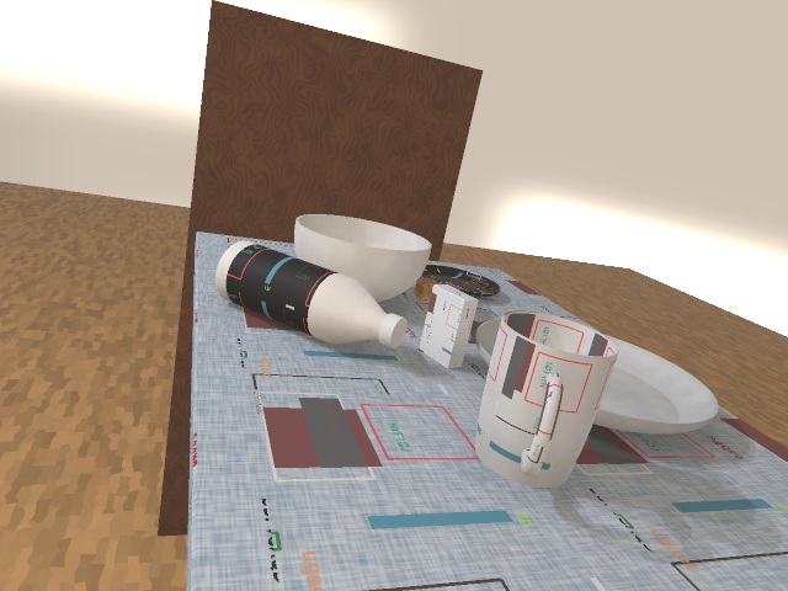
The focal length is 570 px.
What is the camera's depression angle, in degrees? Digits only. 16
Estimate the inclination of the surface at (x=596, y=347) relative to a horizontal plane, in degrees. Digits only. 90
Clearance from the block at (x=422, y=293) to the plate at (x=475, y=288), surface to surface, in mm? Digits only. 14
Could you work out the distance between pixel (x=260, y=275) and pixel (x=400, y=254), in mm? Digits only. 160
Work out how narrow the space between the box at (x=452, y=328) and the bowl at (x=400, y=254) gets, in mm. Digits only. 79
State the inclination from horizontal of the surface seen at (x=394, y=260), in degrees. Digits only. 87
